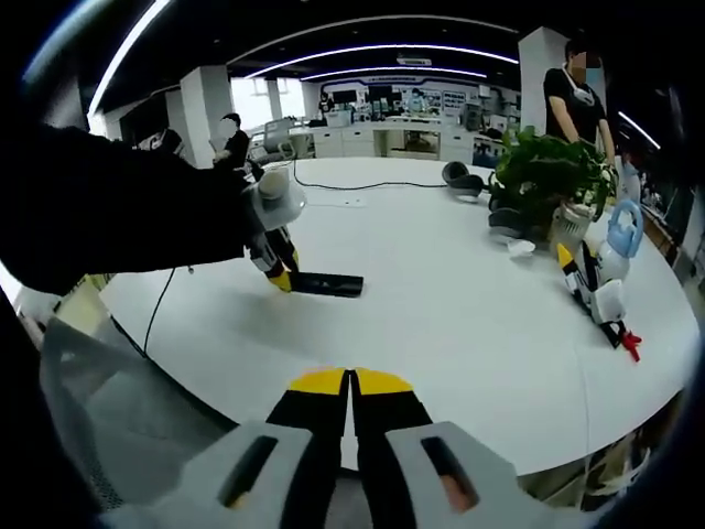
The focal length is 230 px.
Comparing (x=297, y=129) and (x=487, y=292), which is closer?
(x=487, y=292)

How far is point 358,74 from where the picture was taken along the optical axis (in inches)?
151.24

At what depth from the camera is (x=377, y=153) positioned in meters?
2.321

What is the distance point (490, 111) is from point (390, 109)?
1857 mm

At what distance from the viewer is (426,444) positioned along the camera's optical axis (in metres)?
0.052

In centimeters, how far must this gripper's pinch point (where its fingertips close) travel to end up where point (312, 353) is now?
19.0

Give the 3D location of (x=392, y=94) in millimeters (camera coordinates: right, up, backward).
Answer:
(796, 3239, -3499)

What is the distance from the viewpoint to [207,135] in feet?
8.575

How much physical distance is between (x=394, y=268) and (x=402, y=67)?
4954 mm

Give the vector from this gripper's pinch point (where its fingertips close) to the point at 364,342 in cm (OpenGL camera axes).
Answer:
(0.7, -5.1, -17.8)

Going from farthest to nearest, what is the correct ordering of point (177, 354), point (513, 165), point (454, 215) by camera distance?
point (454, 215) → point (513, 165) → point (177, 354)

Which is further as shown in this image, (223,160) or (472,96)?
(472,96)

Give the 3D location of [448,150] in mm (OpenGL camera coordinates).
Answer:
(1049, 1222, -2114)

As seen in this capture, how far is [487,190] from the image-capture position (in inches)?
27.23

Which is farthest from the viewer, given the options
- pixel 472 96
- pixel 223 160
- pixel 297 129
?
pixel 472 96

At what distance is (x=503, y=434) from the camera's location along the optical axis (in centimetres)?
17.2

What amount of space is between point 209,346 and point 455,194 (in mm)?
768

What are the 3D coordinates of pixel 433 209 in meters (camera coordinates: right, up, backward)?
(0.229, 0.151, -0.604)

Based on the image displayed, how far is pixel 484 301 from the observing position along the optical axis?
0.343 metres

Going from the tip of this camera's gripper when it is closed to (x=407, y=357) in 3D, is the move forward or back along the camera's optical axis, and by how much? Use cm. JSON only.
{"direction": "forward", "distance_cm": 15.3}

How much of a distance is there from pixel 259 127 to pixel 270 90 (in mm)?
1047

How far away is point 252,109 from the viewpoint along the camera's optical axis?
347.6 cm

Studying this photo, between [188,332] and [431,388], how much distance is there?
390mm

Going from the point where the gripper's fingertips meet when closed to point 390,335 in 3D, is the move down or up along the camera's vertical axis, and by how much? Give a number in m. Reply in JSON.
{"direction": "down", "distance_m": 0.044}

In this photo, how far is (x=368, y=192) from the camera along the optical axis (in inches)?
28.60

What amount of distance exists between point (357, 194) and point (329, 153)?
199.0cm

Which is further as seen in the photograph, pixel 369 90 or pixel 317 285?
pixel 369 90
